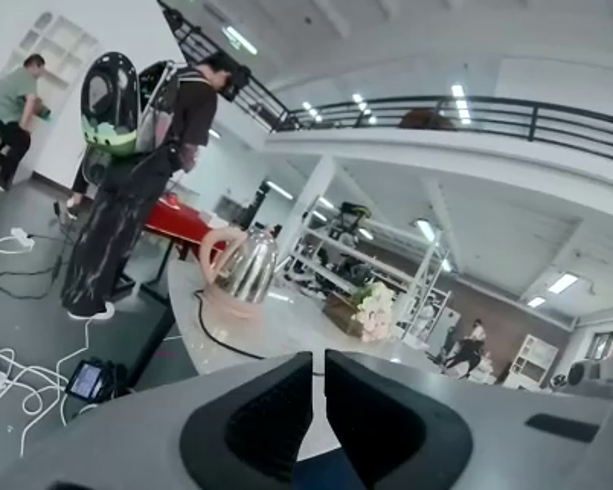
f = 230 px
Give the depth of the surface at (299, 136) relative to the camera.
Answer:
The depth is 4.04 metres.
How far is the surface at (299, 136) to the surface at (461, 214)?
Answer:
Estimated: 3.19 metres.
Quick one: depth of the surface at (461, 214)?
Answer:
I'd say 3.44 metres.
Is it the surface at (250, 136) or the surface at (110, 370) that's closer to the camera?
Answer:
Going with the surface at (110, 370).
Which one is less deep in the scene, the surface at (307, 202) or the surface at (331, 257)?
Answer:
The nearer one is the surface at (307, 202).
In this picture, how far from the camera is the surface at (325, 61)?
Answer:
4.77 metres or so.
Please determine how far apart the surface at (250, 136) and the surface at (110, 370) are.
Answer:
Somewhere around 5.13 metres.
